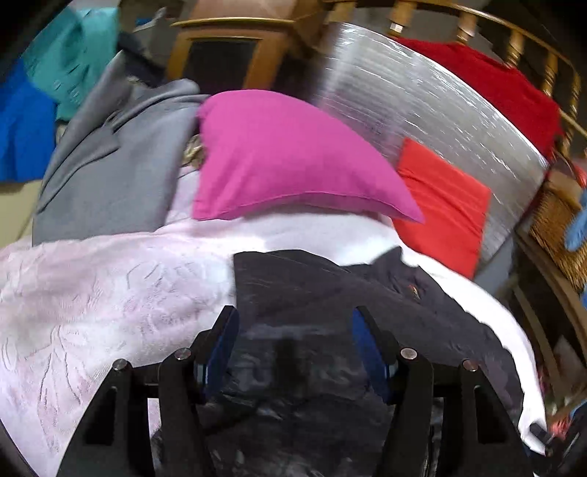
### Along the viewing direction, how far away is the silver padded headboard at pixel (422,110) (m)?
about 0.556m

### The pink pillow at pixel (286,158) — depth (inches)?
about 10.4in

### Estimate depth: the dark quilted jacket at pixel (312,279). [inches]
about 9.9in

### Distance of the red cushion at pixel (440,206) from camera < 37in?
yep

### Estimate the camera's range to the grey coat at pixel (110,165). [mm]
about 256mm

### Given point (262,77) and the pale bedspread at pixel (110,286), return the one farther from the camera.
point (262,77)

